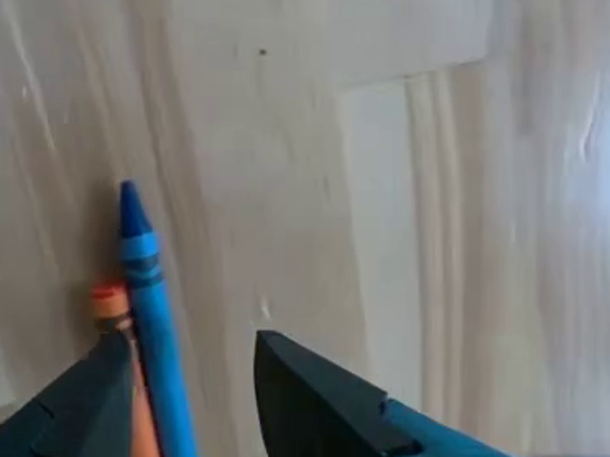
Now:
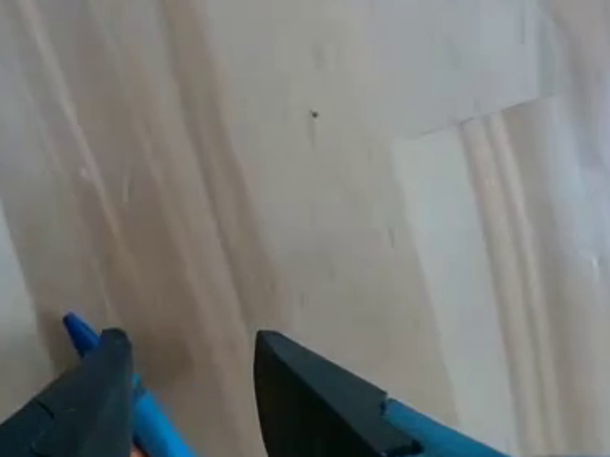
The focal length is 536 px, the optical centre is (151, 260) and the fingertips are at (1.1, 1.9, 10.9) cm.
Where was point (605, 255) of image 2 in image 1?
[524, 226]
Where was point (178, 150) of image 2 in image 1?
[123, 78]
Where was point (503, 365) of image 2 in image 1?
[417, 318]
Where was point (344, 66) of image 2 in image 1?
[298, 6]
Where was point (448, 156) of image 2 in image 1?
[390, 110]
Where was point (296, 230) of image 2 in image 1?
[234, 171]
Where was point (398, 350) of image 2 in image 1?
[320, 296]
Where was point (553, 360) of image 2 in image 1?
[463, 318]
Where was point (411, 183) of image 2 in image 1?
[351, 133]
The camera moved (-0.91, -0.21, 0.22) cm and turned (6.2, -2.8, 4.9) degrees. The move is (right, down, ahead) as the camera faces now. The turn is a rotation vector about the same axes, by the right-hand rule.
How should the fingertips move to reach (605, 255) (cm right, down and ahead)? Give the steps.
Same point in image 1: (524, 226)
Lens distortion: small
Corrected for the turn = (524, 226) rotated by (-6.2, 2.8, -4.9) degrees = (561, 250)
Shift in x = 561 - 605 = -44 px
Pixels from centre = 561 - 151 = 410 px
Depth = (focal length * move right - pixels from centre * move ahead) / shift = (536 * (-0.91) - 410 * 0.22) / (-44) = (-487.76 - 90.2) / (-44) = -577.96 / (-44) = 13.1 cm
Right of the camera ≈ 11.3 cm
Down from the camera ≈ -0.1 cm
Offset = (right, down, depth) - fingertips = (11.3, -0.1, 13.1) - (1.1, 1.9, 10.9) = (10.2, -2.0, 2.2) cm
Would the fingertips close on that exact spot? no
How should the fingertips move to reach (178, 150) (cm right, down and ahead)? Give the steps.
Same point in image 1: (123, 78)
Lens distortion: small
Corrected for the turn = (123, 78) rotated by (-6.2, 2.8, -4.9) degrees = (137, 143)
Shift in x = 137 - 178 = -41 px
Pixels from centre = 137 - 151 = -14 px
Depth = (focal length * move right - pixels from centre * move ahead) / shift = (536 * (-0.91) - (-14) * 0.22) / (-41) = (-487.76 - (-3.08)) / (-41) = -484.68 / (-41) = 11.8 cm
Right of the camera = (x - centre x) * depth / focal length = (178 - 151) * 11.8 / 536 = 0.6 cm
Down from the camera = (y - centre y) * depth / focal length = (150 - 260) * 11.8 / 536 = -2.4 cm
Offset = (right, down, depth) - fingertips = (0.6, -2.4, 11.8) - (1.1, 1.9, 10.9) = (-0.5, -4.3, 0.9) cm
Would the fingertips close on that exact spot? no
